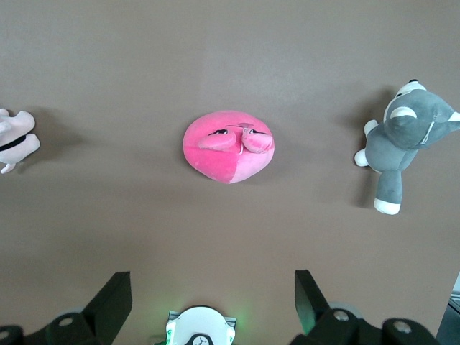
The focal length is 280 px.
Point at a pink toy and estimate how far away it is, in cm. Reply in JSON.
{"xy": [228, 146], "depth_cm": 48.1}
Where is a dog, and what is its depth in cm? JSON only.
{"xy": [402, 140], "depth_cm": 54.1}
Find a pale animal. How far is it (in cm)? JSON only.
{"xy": [14, 140], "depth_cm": 59.0}
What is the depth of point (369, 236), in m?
0.719
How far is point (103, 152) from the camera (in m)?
0.652
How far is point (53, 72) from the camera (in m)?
0.609
